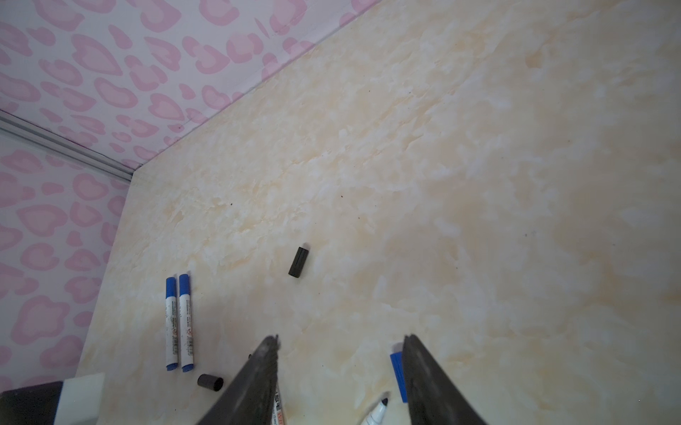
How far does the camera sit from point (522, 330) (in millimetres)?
185

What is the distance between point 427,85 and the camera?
29.9 centimetres

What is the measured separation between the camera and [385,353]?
0.225 m

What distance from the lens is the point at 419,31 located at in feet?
1.097

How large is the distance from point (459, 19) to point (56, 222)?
0.916m

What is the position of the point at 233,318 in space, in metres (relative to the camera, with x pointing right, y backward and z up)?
(-0.145, -0.329, -0.135)

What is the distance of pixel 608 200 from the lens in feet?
0.608

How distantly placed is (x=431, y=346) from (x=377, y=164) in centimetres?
19.0

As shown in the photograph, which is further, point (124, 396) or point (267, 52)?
point (267, 52)

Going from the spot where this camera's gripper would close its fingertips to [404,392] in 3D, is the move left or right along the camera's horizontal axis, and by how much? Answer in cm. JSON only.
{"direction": "right", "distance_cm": 5.7}

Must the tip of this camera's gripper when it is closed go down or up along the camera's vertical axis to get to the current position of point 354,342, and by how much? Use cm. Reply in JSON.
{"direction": "down", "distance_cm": 7.2}

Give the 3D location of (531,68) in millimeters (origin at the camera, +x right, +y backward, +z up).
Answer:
(198, -245, 140)

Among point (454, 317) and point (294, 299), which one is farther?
point (294, 299)

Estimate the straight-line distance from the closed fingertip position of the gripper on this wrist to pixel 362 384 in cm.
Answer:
16.8

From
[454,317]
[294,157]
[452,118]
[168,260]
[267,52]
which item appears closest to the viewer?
[454,317]

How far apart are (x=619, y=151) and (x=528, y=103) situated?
0.080m

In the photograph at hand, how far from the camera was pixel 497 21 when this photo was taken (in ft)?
0.922

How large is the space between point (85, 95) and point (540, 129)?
81.4 cm

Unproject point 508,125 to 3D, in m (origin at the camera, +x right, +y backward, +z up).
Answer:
(0.170, -0.238, 0.083)

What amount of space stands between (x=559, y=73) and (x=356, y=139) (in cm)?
21.6

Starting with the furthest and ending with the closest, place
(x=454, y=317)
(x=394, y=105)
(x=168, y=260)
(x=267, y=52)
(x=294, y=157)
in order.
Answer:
1. (x=267, y=52)
2. (x=168, y=260)
3. (x=294, y=157)
4. (x=394, y=105)
5. (x=454, y=317)

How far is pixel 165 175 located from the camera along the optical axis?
22.59 inches

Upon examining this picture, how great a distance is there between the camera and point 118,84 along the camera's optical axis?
0.507 m

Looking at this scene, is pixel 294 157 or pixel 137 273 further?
pixel 137 273

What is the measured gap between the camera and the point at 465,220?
0.229m

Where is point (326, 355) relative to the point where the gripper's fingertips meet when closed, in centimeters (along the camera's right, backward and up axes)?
(-1.1, -15.6, -8.9)

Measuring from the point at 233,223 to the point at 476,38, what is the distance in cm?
41.6
